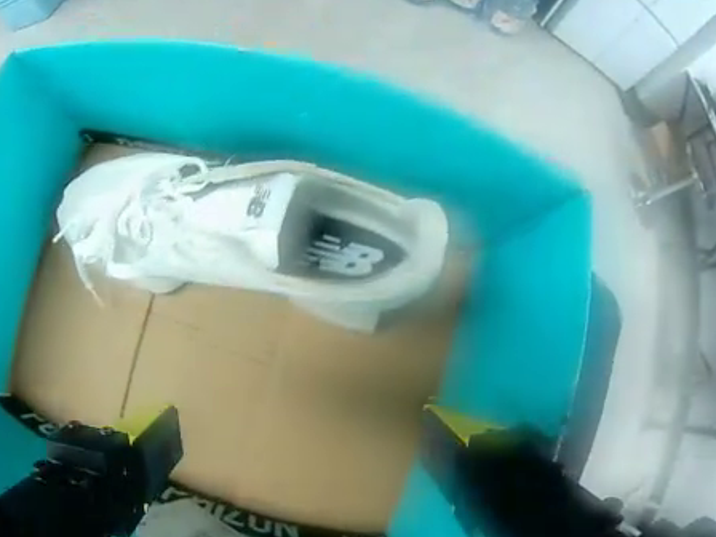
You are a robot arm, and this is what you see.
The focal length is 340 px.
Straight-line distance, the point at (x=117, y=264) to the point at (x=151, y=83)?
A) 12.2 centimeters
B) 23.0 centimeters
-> A
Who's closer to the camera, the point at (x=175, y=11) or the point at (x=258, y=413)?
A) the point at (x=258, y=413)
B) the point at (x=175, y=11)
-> A
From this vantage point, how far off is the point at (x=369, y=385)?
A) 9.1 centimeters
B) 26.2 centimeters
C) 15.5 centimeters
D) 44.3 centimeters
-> B
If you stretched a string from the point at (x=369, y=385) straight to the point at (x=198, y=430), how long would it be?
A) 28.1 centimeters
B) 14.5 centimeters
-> B
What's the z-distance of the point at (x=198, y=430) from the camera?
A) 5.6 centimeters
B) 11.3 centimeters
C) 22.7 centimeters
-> C
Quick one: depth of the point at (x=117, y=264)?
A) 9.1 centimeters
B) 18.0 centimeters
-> B
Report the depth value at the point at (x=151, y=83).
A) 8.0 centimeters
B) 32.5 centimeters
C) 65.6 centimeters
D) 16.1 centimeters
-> D
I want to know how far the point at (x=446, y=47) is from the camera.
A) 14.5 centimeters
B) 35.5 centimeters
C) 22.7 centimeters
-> B
